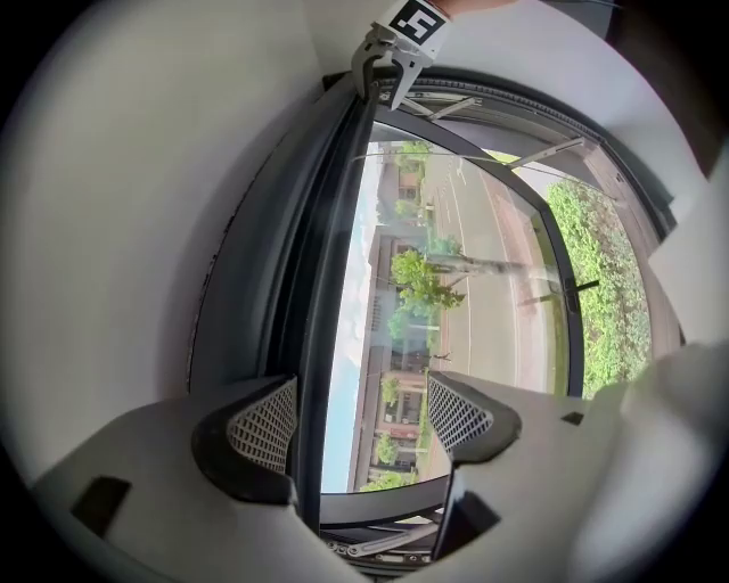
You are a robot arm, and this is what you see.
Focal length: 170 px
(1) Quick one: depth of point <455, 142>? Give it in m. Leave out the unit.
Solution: 0.371
